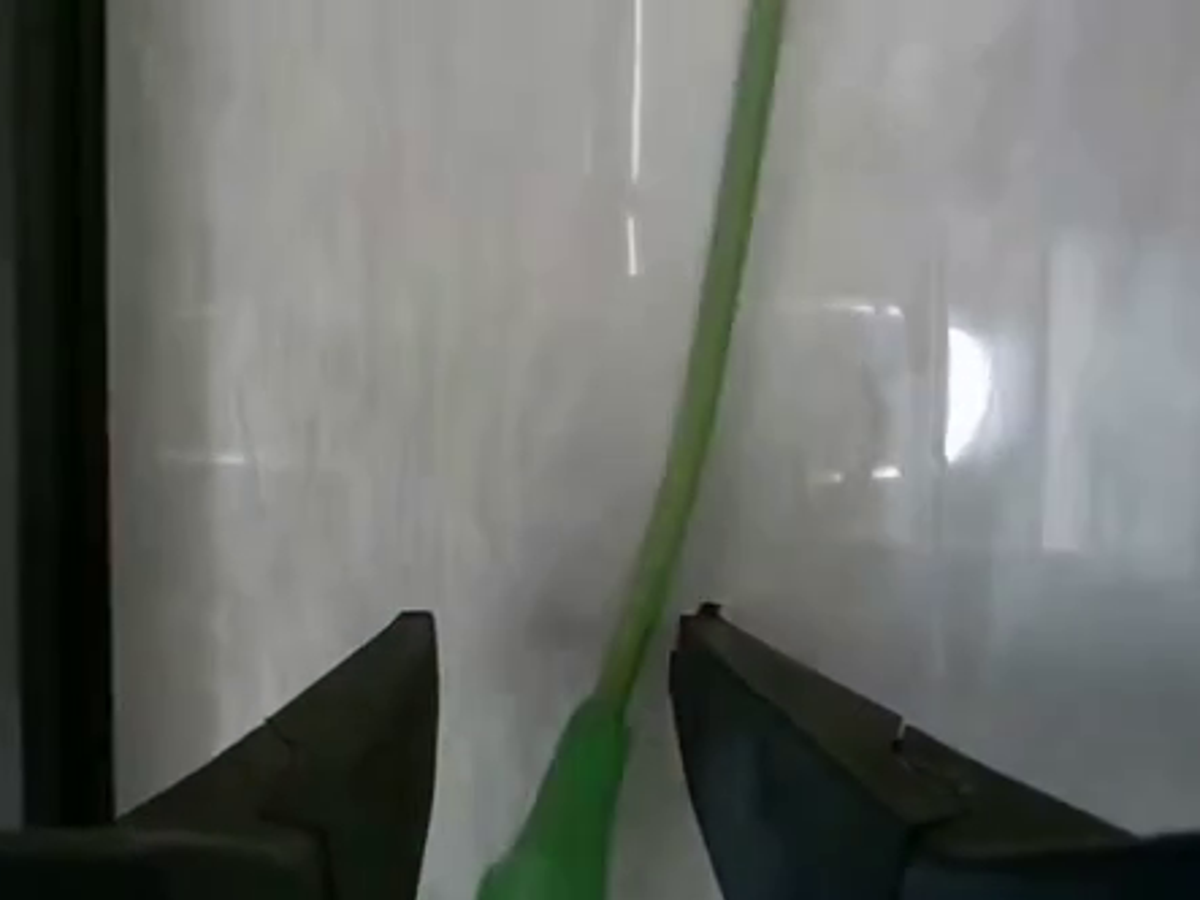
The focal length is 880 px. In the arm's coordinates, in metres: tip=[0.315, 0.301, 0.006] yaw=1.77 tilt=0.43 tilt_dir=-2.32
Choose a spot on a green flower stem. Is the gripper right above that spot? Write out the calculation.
Green flower stem: at (686, 462)
Where the gripper would land: (573, 636)
Offset right in the picture ≈ 0.015 m
Offset up in the picture ≈ 0.024 m
Picture right, in the arm's axes = (cos(yaw), sin(yaw)) = (cos(1.77), sin(1.77)) = (-0.198, 0.980)
Picture up, in the arm's axes = (-sin(yaw), cos(yaw)) = (-0.980, -0.198)
Move = offset right * picture right + offset up * picture up = 0.015 * (-0.198, 0.980) + 0.024 * (-0.980, -0.198) = (-0.026, 0.010) m
Goal = tip + move = (0.315, 0.301) + (-0.026, 0.010) = (0.289, 0.311) m
Length of the move = sqrt((-0.026)^2 + 0.010^2) = 0.028 m
Lined up (within 0.02 m)? 0.028 >= 0.02, so no
